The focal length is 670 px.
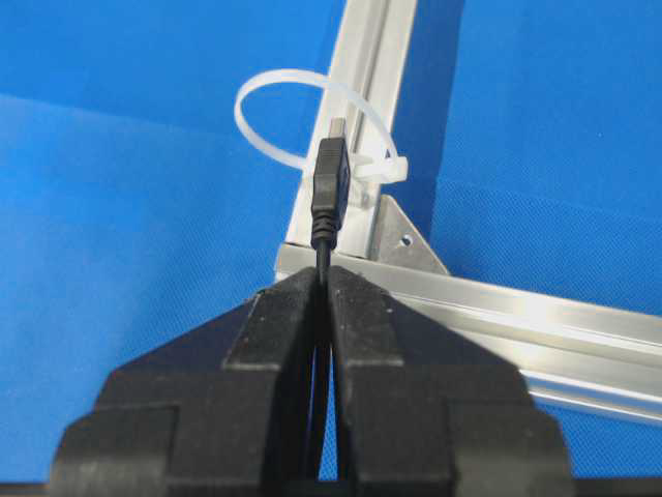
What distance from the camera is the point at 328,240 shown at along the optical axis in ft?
0.532

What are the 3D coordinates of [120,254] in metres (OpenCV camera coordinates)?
(-0.080, -0.001, 0.260)

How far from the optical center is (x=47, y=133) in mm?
284

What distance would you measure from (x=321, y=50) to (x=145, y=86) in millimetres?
81

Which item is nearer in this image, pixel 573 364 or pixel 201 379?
pixel 201 379

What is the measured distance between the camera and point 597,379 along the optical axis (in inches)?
8.34

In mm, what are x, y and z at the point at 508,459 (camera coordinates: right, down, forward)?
(18, 20, 68)

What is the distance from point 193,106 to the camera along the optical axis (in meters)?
0.293

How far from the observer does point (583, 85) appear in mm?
304

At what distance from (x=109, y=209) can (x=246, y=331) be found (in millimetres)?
186

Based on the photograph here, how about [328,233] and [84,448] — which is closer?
[84,448]

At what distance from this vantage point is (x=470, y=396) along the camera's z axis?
7.7 centimetres

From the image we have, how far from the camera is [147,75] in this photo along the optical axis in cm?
30.0

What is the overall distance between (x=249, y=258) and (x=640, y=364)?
0.143m

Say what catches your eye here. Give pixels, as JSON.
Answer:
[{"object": "wire", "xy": [329, 191]}]

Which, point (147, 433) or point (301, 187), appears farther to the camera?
point (301, 187)

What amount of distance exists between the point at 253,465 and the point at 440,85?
0.860ft

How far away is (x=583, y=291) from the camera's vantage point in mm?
258
